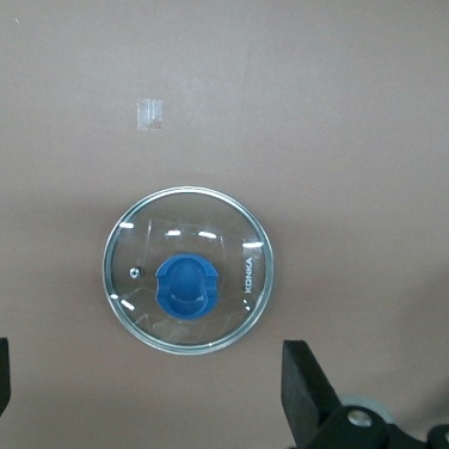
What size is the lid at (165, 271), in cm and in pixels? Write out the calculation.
Actual span ≈ 17.1 cm
Opposite edges: (104, 271), (272, 271)
Apparent span = 272 - 104 = 168 px
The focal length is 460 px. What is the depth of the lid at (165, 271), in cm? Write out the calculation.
Depth = focal length · actual span / apparent span = 460 · 17.1 / 168 = 46.8 cm
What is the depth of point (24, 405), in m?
0.484
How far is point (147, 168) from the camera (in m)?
0.464
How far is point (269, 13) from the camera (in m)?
0.451
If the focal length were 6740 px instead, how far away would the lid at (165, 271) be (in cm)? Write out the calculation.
Depth = focal length · actual span / apparent span = 6740 · 17.1 / 168 = 686.0 cm
